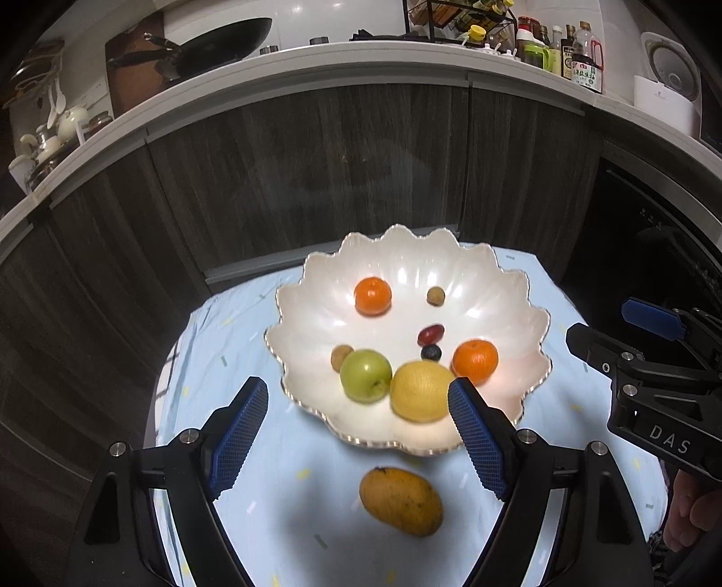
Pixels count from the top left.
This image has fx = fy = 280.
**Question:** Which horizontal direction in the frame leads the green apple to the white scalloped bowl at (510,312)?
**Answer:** right

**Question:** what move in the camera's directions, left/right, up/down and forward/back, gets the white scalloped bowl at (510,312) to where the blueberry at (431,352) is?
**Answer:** left 9.6 centimetres, down 4.1 centimetres, back 0.2 centimetres

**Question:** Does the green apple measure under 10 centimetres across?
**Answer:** yes

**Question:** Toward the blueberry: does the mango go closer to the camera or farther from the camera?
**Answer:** farther

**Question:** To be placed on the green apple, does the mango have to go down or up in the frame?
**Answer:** up

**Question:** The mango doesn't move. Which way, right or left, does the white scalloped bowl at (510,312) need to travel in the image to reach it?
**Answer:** left

